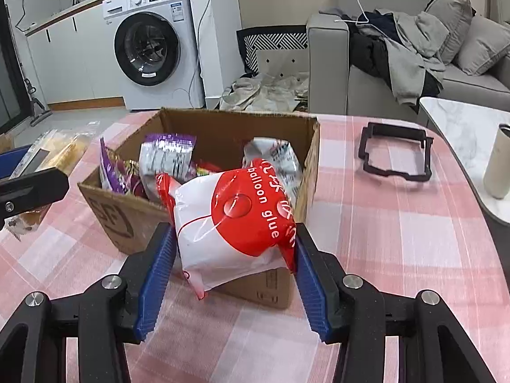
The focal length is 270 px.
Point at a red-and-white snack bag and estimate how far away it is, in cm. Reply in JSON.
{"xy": [234, 224], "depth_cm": 11.3}
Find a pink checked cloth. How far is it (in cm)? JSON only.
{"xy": [222, 364], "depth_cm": 18.9}
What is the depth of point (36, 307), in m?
0.058
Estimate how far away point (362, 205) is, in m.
0.326
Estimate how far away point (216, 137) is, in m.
0.358
